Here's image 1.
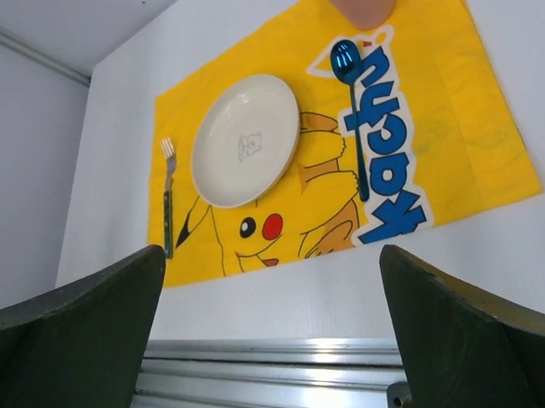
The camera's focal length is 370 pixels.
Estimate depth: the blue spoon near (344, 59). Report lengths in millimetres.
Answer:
It's 434 millimetres away.
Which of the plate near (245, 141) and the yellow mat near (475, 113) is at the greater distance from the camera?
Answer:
the plate
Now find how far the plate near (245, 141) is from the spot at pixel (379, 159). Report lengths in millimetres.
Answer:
212 millimetres
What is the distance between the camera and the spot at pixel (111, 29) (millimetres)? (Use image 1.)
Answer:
Close to 885 millimetres.
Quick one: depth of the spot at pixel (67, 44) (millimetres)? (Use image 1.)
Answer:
It's roughly 932 millimetres from the lens.
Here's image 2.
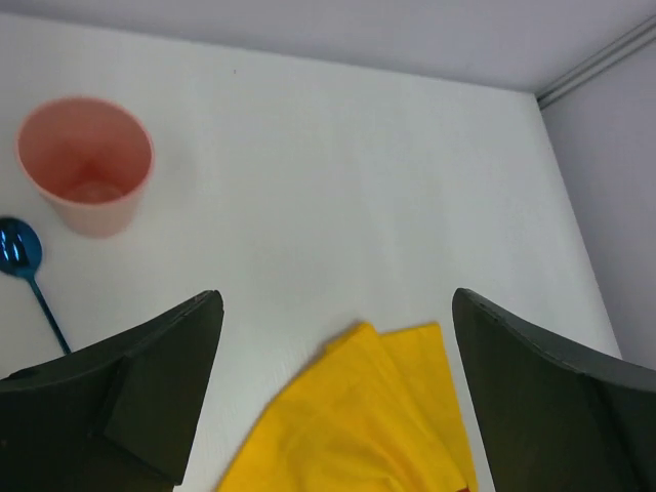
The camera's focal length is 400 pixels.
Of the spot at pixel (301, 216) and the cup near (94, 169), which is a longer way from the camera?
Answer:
I think the spot at pixel (301, 216).
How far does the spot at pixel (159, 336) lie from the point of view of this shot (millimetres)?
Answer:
That's 98 millimetres.
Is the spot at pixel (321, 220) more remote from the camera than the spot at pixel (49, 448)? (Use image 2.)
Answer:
yep
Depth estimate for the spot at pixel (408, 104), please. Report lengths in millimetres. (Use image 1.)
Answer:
It's about 382 millimetres away.
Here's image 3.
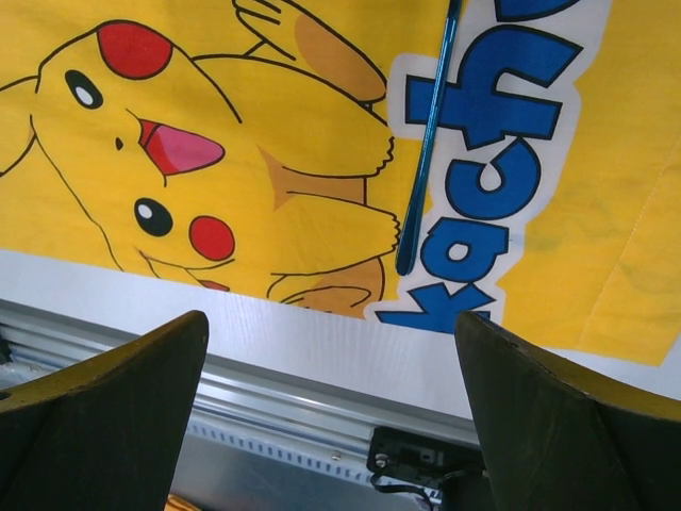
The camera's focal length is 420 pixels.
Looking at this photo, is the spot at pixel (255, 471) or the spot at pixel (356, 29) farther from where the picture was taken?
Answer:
The farther one is the spot at pixel (255, 471).
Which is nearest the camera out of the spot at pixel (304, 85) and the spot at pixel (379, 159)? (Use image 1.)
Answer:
The spot at pixel (379, 159).
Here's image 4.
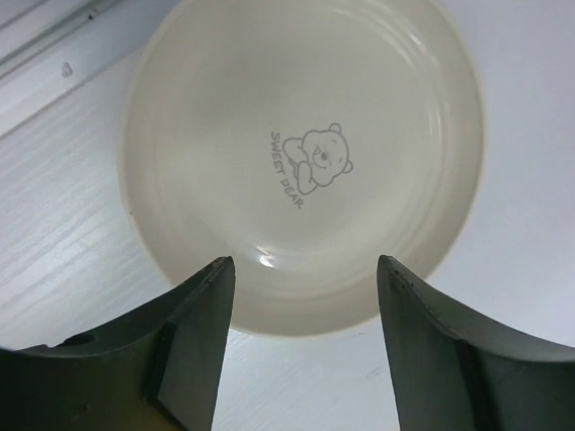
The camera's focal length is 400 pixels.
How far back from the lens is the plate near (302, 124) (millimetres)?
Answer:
Roughly 226 millimetres from the viewpoint.
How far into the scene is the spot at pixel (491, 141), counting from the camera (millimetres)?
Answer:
Approximately 267 millimetres.
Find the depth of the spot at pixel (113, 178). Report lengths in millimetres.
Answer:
It's 206 millimetres away.
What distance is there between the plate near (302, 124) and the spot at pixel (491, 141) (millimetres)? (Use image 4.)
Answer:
My estimate is 138 millimetres.
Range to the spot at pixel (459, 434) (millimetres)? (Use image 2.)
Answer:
Somewhere near 508 millimetres.
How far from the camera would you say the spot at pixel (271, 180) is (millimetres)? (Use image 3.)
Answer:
It's 233 millimetres away.
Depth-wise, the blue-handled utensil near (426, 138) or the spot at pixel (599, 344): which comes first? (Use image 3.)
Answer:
The closer one is the blue-handled utensil near (426, 138).
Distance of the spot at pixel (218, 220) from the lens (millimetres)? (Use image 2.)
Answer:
The spot at pixel (218, 220) sits about 441 millimetres away.
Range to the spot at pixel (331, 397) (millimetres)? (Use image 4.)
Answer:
It's roughly 277 millimetres from the lens.
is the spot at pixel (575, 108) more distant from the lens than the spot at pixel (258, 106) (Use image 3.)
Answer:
nope
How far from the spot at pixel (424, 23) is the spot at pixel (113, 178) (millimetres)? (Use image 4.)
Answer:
Straight line: 198 millimetres.
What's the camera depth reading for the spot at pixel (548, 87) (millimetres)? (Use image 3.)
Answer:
Depth: 172 millimetres.
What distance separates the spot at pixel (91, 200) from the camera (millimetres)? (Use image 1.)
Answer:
Around 791 millimetres.
